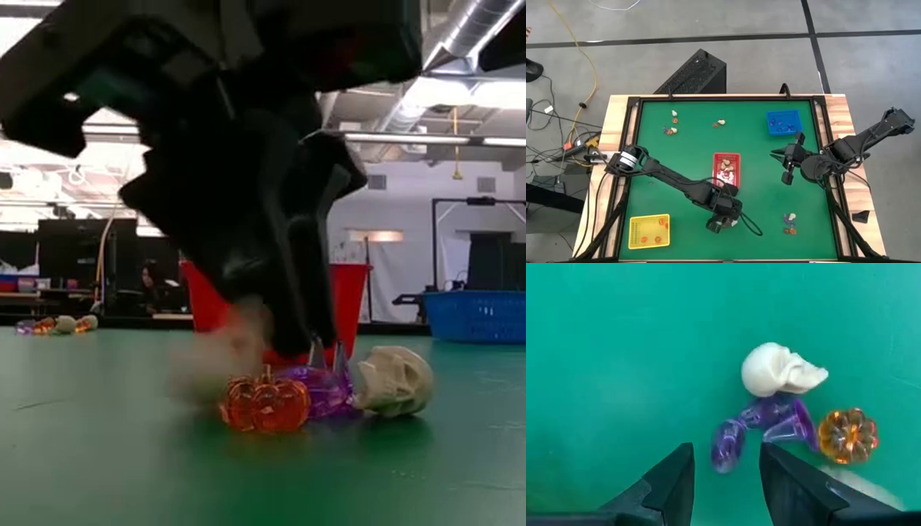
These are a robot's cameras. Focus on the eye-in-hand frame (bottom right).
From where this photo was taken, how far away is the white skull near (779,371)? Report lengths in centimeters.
About 10.8 cm
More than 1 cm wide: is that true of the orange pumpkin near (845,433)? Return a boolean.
True
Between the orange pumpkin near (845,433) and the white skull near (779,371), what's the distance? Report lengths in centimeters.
About 3.8 cm
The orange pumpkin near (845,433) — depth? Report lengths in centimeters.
About 11.2 cm
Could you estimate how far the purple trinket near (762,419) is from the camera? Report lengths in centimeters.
About 11.8 cm
